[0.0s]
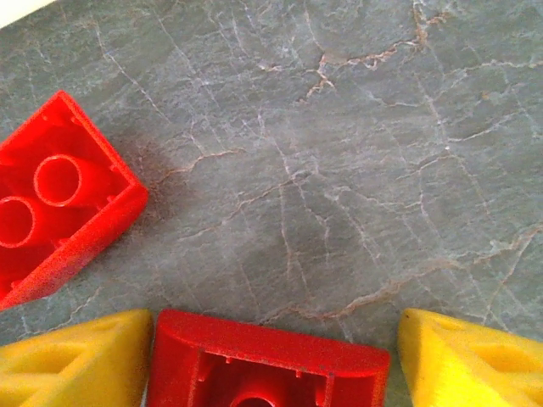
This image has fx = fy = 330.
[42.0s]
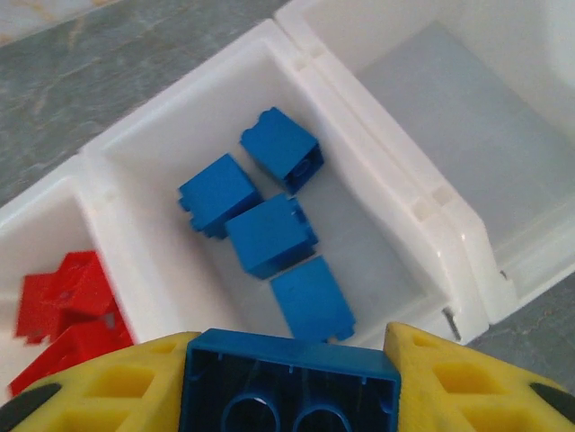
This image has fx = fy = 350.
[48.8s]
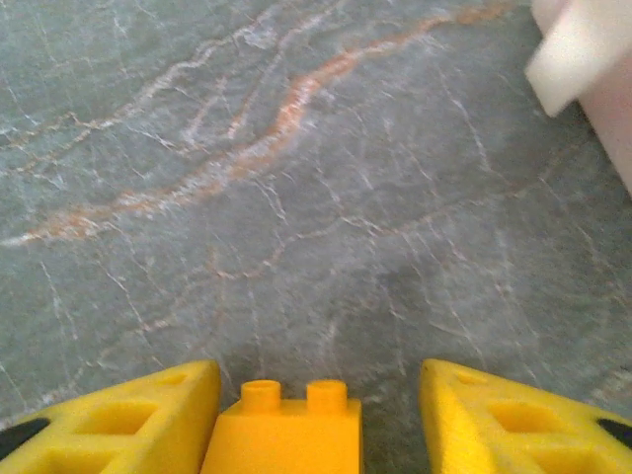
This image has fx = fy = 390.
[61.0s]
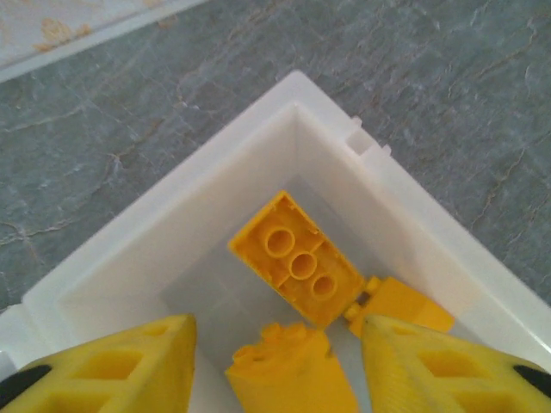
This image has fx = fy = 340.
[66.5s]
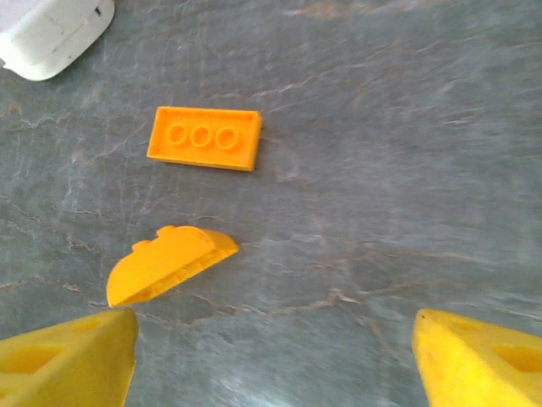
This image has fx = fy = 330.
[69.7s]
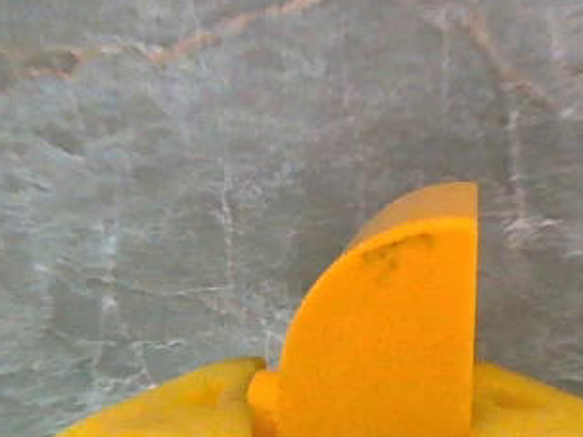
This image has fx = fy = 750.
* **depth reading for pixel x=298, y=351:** 7.8cm.
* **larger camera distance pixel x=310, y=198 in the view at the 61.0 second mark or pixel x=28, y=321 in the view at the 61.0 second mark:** Pixel x=310, y=198 in the view at the 61.0 second mark.
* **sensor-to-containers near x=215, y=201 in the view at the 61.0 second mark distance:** 13.1cm.
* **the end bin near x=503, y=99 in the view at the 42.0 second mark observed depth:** 21.8cm.
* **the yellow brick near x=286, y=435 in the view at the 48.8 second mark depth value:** 8.0cm.
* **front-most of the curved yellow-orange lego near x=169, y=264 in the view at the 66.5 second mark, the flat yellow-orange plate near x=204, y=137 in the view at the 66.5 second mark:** The curved yellow-orange lego.
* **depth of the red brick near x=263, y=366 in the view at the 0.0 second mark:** 7.7cm.
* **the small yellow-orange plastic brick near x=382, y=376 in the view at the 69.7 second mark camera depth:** 7.6cm.
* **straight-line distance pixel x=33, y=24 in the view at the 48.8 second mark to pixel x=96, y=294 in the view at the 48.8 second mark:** 9.8cm.
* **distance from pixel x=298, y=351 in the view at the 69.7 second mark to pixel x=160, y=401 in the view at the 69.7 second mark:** 1.7cm.
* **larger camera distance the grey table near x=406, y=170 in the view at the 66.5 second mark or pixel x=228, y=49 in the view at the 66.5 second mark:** Pixel x=228, y=49 in the view at the 66.5 second mark.
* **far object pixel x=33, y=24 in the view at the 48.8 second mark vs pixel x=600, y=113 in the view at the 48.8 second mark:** Pixel x=33, y=24 in the view at the 48.8 second mark.
